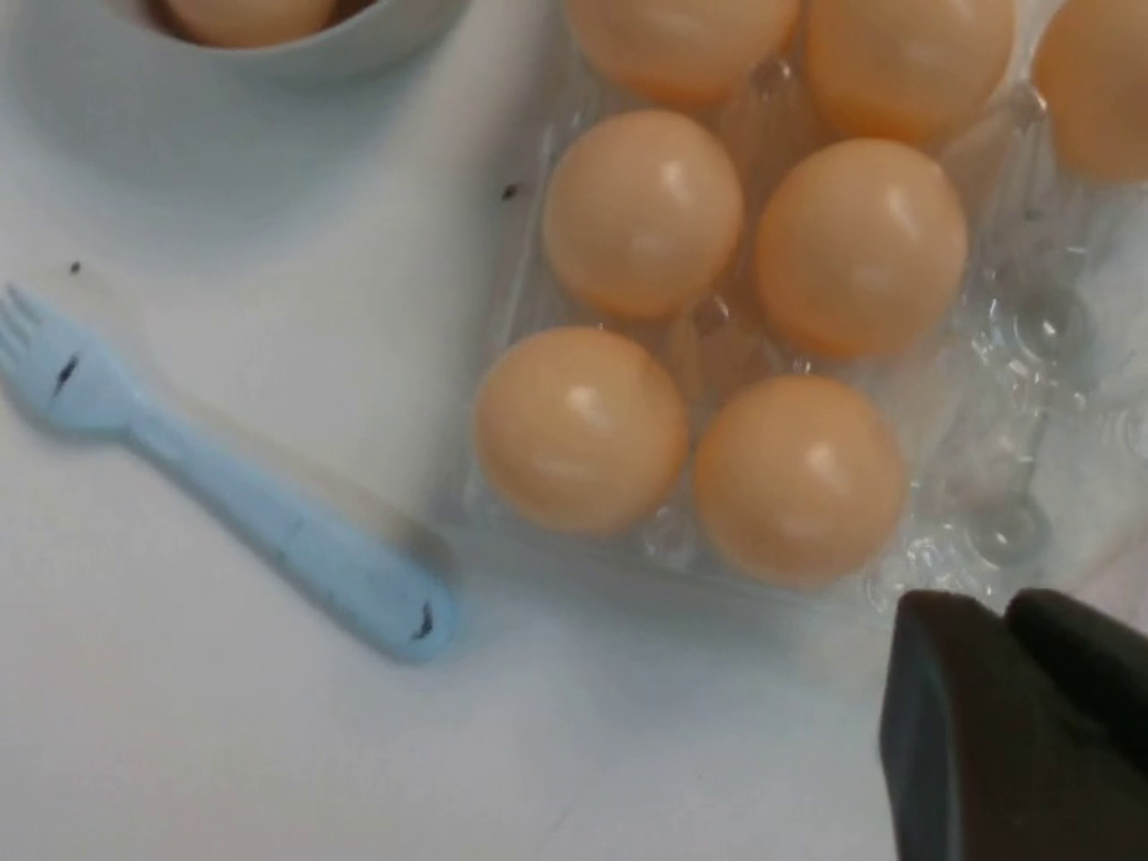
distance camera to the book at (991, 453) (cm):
book not visible
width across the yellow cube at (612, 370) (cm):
no yellow cube in this image
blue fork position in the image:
(271, 512)
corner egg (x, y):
(799, 478)
